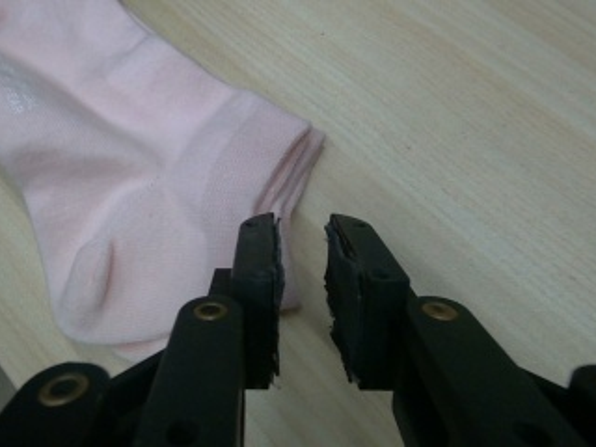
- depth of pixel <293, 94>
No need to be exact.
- About 15 centimeters
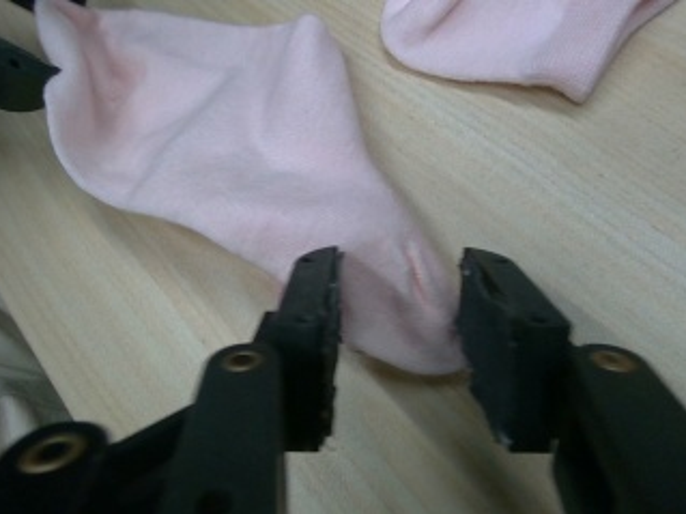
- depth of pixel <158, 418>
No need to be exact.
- About 13 centimeters
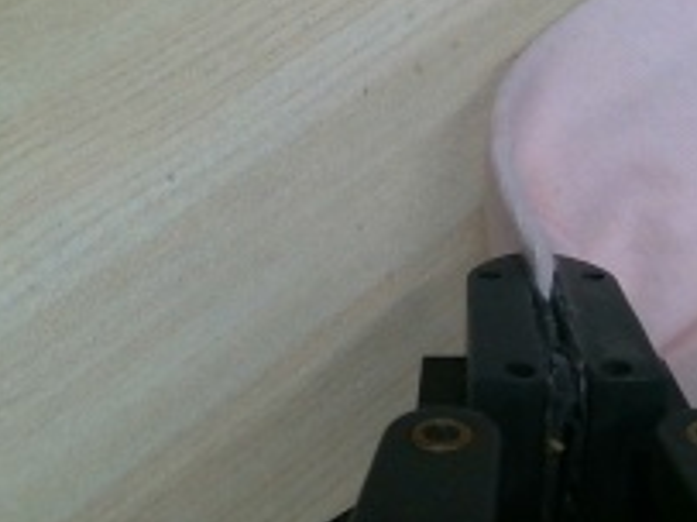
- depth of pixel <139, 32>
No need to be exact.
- About 13 centimeters
